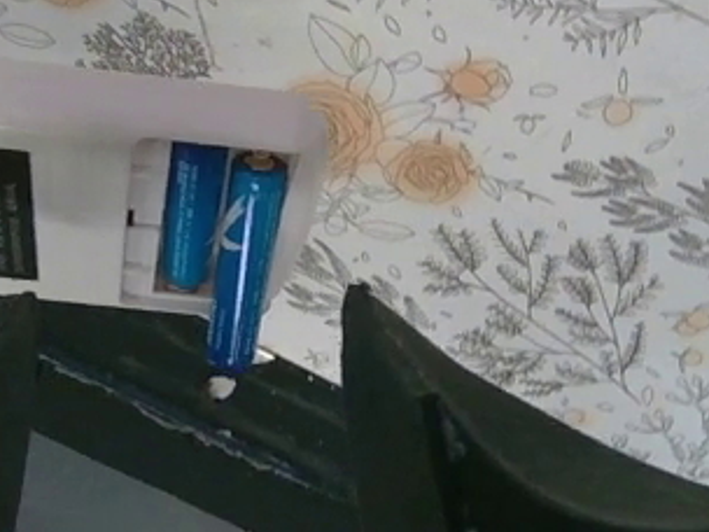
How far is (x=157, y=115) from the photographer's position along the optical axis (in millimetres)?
148

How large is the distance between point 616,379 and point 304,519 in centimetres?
17.2

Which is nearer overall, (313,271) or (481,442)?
(481,442)

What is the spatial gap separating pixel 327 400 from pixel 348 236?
0.312ft

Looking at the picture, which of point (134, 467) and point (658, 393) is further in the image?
point (134, 467)

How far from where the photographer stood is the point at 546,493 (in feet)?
0.248

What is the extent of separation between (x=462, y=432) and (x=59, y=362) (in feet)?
1.162

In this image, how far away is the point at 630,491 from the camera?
7.8cm

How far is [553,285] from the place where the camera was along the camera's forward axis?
1.201 feet

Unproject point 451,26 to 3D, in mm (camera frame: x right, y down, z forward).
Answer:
(30, -77, 298)

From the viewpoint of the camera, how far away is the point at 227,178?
16.1 cm

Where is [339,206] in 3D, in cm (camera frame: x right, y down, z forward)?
(-0.6, -2.3, 34.7)

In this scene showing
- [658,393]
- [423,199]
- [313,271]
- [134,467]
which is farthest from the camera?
[134,467]

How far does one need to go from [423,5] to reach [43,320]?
0.221m

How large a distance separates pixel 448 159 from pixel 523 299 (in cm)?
7.1

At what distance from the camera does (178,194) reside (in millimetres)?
161

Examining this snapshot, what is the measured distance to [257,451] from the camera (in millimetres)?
445

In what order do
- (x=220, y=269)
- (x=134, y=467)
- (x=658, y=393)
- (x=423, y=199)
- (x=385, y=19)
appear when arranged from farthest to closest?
1. (x=134, y=467)
2. (x=658, y=393)
3. (x=423, y=199)
4. (x=385, y=19)
5. (x=220, y=269)

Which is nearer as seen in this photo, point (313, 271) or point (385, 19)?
point (385, 19)

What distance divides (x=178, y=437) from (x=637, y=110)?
25.5 centimetres

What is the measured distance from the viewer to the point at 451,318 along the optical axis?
38.0 cm

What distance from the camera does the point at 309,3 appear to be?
29.5cm

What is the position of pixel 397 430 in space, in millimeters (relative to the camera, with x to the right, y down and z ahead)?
(5, 19, 113)
